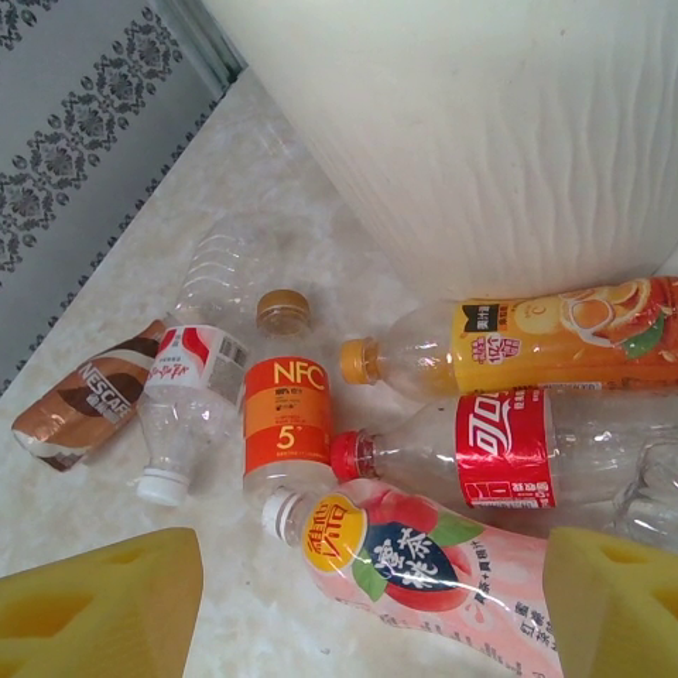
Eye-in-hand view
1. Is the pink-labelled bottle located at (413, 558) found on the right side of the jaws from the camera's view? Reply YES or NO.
YES.
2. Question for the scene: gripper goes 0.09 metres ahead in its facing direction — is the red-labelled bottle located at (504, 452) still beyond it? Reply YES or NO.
YES.
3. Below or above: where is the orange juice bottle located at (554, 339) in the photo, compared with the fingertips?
Above.
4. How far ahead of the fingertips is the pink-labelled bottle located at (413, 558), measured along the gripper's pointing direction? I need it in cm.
12.2 centimetres.
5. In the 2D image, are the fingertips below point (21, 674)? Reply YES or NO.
NO.
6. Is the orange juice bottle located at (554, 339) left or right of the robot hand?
Right.
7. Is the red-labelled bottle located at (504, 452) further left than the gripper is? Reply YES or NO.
NO.
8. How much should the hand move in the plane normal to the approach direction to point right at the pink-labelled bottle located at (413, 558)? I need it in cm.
Right 2.0 centimetres, then down 13.1 centimetres.
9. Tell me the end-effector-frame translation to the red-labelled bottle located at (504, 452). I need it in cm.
Right 6.7 centimetres, then down 9.5 centimetres, then forward 15.6 centimetres.
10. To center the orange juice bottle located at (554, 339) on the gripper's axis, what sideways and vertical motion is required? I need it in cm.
Right 9.9 centimetres, then down 5.4 centimetres.
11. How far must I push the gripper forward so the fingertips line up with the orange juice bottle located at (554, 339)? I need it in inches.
7.9 inches.
